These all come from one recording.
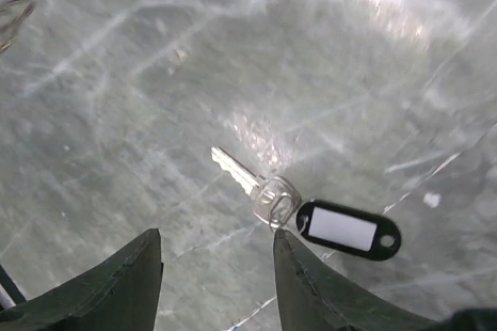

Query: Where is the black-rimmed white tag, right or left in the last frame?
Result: right
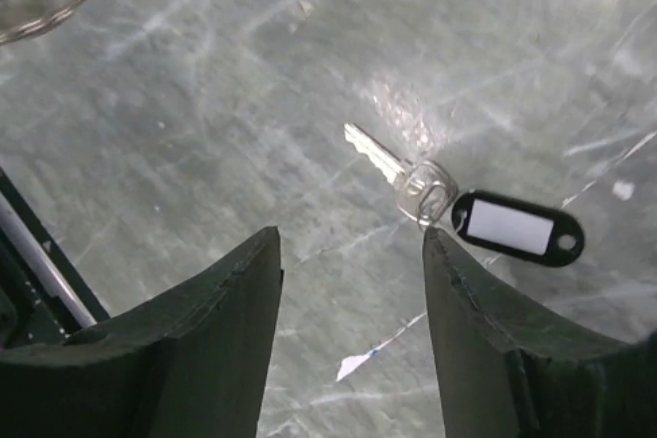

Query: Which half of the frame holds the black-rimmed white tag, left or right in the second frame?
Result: right
